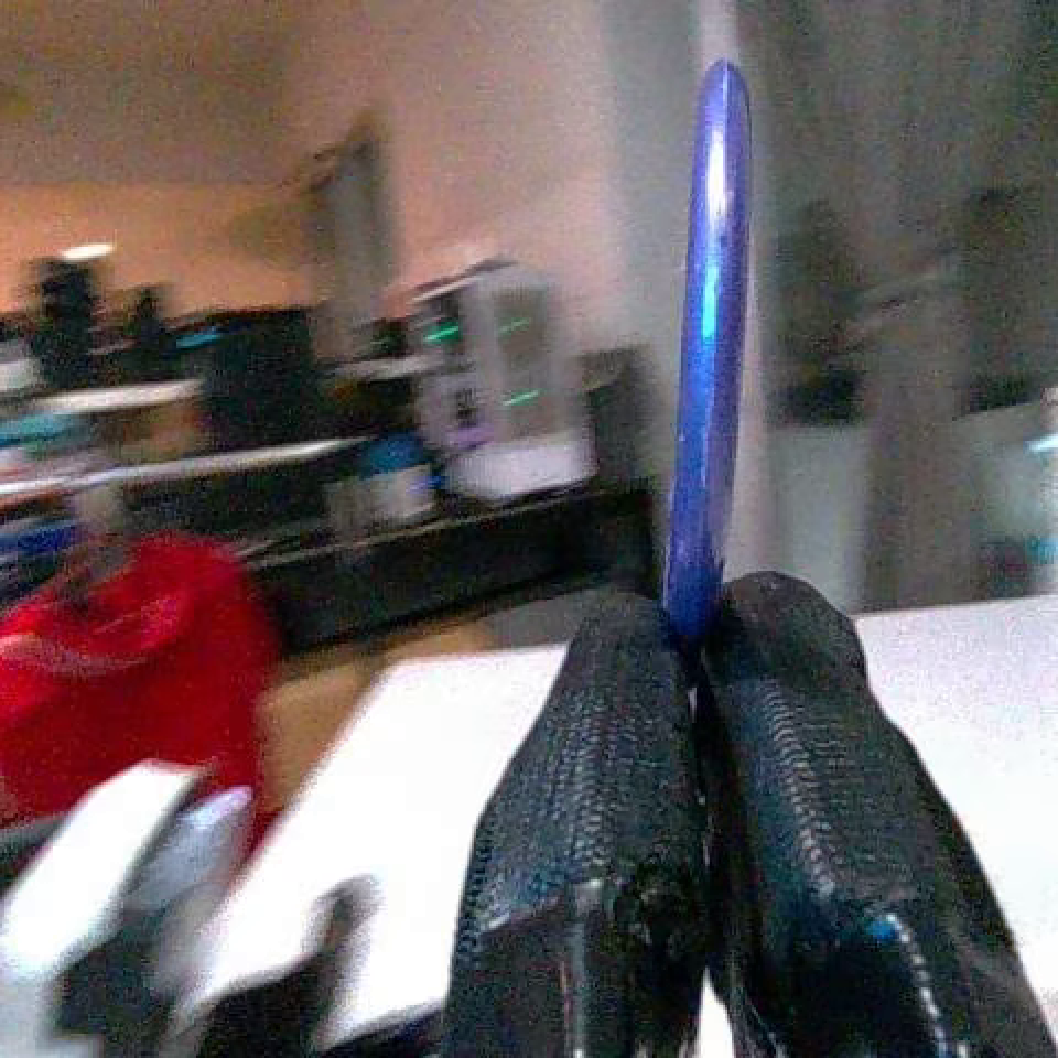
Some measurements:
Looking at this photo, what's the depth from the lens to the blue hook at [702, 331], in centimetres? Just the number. 7.8
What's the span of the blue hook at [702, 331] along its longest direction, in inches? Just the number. 2.2
